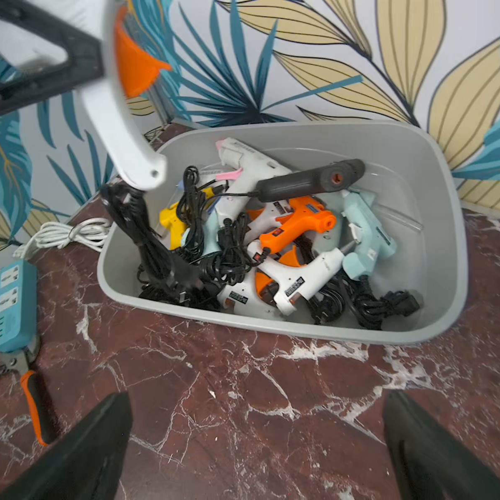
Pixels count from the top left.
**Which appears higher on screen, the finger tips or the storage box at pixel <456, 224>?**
The storage box at pixel <456, 224>.

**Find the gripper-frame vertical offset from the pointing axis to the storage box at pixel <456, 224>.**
34 millimeters down.

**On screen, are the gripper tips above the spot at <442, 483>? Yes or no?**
Yes.

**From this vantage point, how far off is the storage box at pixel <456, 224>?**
320 millimeters.

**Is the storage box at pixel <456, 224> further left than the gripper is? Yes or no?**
No.

